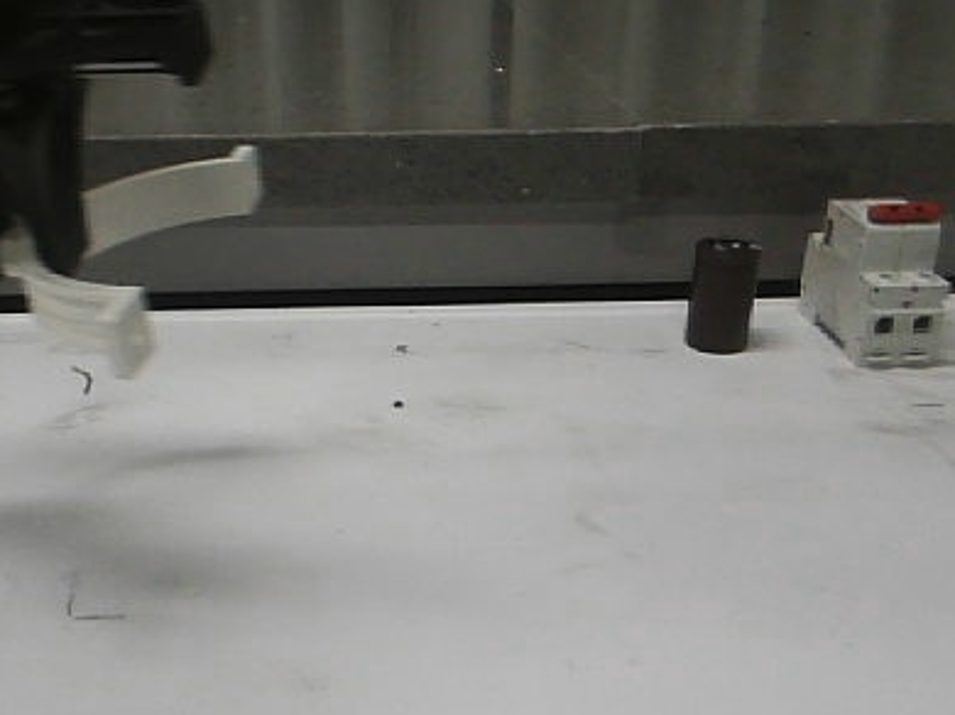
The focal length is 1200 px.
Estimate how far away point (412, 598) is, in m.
0.41
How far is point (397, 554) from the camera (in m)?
0.44
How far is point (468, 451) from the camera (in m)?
0.51
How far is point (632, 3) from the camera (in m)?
1.22
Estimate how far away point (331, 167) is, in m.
0.62
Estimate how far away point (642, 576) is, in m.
0.42
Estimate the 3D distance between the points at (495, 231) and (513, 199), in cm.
3.0
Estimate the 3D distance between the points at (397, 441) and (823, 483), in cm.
17.3
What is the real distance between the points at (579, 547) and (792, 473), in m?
0.11
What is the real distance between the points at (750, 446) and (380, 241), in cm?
23.5
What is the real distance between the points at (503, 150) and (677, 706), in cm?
33.9
